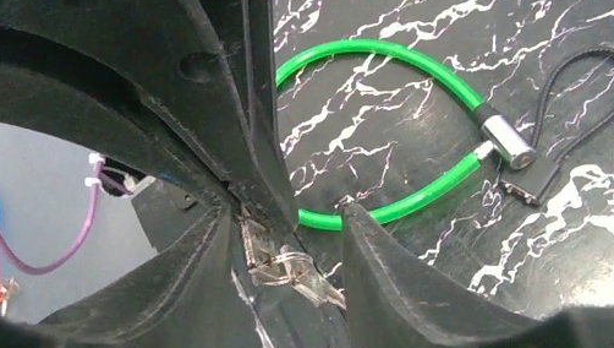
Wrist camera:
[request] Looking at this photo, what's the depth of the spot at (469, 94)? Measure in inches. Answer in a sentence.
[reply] Along the camera's viewing axis, the spot at (469, 94) is 17.1 in out.
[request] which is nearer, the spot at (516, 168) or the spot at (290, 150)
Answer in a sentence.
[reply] Comparing the spot at (516, 168) and the spot at (290, 150), the smaller distance from the camera belongs to the spot at (516, 168).
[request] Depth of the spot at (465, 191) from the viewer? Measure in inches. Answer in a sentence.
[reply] The spot at (465, 191) lies at roughly 16.7 in from the camera.
